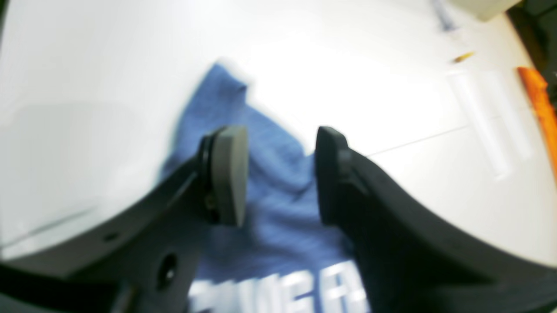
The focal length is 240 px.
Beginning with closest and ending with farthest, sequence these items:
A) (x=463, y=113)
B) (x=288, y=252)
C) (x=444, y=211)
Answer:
1. (x=288, y=252)
2. (x=444, y=211)
3. (x=463, y=113)

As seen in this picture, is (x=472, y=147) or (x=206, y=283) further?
(x=472, y=147)

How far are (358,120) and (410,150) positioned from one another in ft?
0.310

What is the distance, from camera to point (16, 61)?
0.143m

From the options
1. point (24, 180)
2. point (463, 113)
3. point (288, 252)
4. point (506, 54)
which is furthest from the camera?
point (506, 54)

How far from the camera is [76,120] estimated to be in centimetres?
15.1

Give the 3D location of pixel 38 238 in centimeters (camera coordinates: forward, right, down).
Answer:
(12.8, -13.2, 4.5)

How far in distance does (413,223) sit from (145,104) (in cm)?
18.4

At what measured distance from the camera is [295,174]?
8.62 inches

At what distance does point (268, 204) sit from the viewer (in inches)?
7.77

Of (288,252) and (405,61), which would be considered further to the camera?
(405,61)

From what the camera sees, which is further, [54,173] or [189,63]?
[189,63]

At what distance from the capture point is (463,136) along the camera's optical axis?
1.349ft

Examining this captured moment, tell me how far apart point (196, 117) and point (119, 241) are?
14.9cm

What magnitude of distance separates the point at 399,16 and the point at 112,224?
1.707 ft

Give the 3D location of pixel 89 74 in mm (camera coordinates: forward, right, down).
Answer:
(162, -130, -57)

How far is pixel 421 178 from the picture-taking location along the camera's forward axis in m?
0.315

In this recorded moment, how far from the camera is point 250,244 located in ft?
0.597

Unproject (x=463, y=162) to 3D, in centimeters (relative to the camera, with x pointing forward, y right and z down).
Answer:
(38.5, 29.9, 0.9)

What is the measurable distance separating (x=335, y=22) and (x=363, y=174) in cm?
30.9

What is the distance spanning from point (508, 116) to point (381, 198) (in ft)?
2.368

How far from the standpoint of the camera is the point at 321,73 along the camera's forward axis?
27.8 centimetres

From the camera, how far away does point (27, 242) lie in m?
0.125
